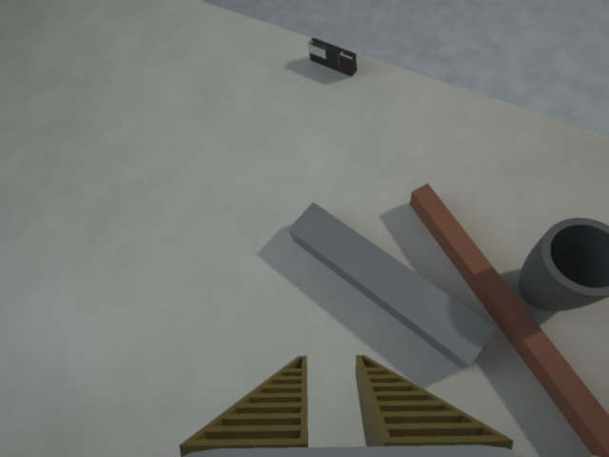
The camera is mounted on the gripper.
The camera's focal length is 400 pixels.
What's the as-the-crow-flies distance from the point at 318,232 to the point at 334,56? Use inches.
7.6
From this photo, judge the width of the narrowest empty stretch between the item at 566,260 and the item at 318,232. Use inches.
1.3
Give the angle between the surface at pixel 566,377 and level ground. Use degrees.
0
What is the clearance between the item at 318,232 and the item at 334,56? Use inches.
6.2
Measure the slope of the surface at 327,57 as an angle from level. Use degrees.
90
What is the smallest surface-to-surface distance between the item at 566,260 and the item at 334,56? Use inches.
9.3
